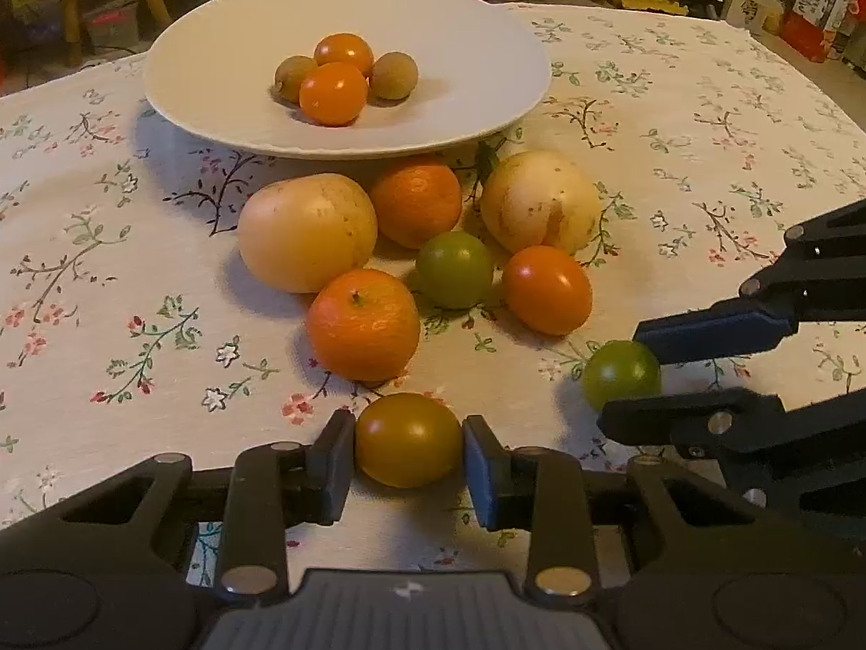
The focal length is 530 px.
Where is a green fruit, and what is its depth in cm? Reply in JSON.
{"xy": [453, 263], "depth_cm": 18.9}
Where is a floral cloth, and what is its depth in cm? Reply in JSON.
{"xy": [64, 318], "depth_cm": 18.2}
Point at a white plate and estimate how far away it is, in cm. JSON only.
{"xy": [485, 69], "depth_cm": 26.8}
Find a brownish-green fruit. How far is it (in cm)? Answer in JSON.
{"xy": [394, 73], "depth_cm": 25.9}
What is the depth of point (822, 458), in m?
0.088
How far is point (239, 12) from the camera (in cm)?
27.8
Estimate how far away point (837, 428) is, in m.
0.085
